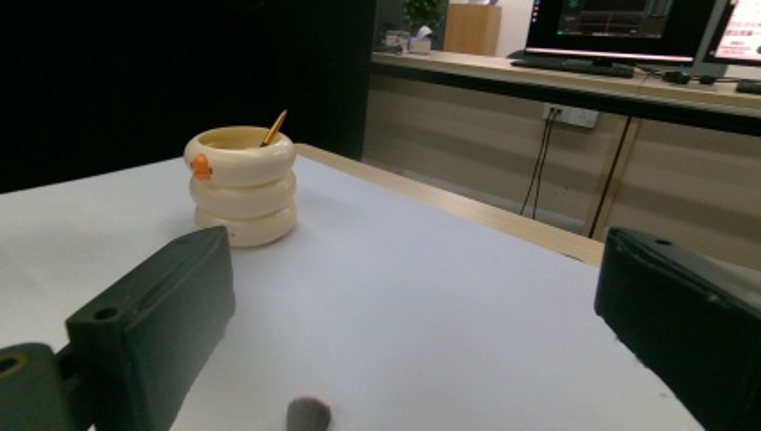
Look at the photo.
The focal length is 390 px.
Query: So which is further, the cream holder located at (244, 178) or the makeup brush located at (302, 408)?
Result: cream holder
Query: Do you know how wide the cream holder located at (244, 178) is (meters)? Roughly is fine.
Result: 0.10
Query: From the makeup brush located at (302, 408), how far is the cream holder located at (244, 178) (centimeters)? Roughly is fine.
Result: 20
